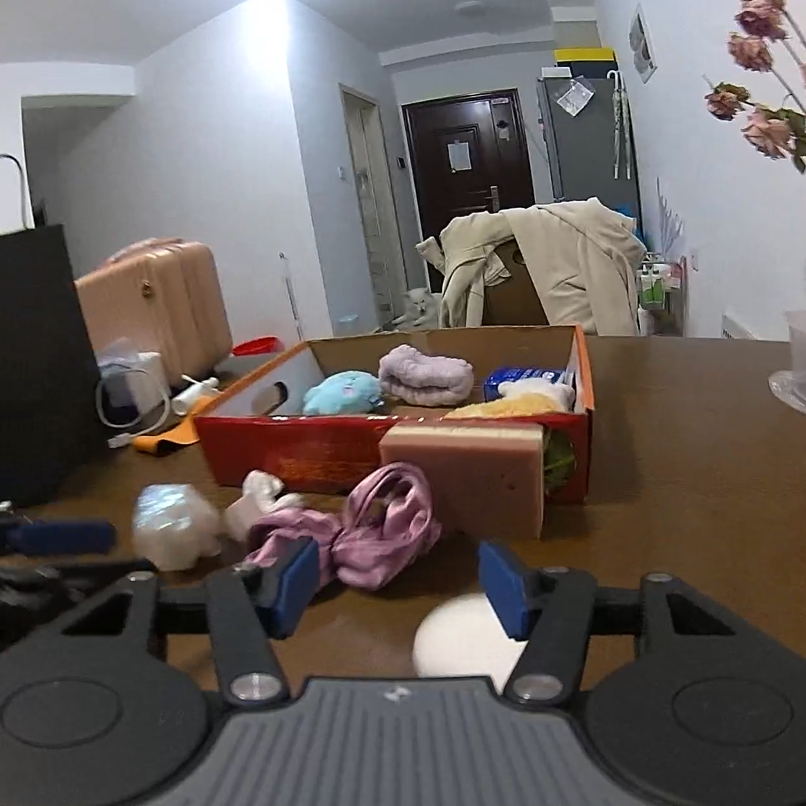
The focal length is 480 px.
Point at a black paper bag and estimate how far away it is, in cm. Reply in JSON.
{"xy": [6, 369], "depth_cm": 40.5}
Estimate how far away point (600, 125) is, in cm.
229.6
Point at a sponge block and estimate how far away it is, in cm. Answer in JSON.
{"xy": [463, 478], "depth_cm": 28.9}
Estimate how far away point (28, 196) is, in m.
1.963
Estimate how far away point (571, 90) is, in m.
2.240
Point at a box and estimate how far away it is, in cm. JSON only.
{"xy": [334, 446], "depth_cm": 35.6}
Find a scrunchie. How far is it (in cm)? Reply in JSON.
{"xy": [373, 530], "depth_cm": 27.6}
